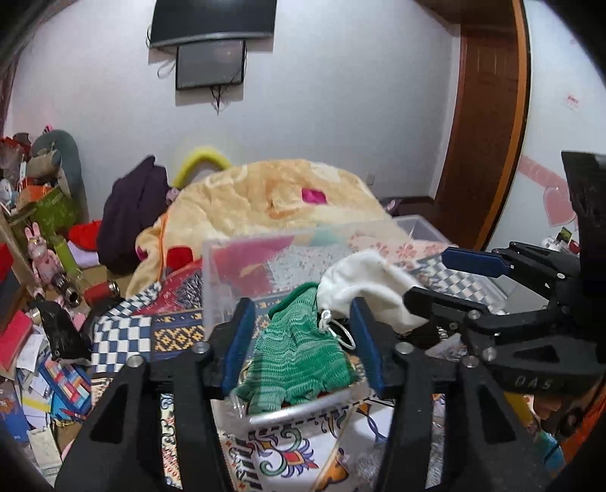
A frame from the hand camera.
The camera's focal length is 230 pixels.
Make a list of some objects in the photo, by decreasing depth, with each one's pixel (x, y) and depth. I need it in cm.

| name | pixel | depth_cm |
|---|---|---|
| wall-mounted black monitor | [205, 64] | 90.2 |
| yellow fleece blanket | [259, 198] | 69.3 |
| dark purple jacket | [136, 200] | 59.2 |
| clear plastic bin | [327, 242] | 24.9 |
| white cloth pouch | [365, 274] | 17.5 |
| green knitted cloth | [292, 362] | 13.3 |

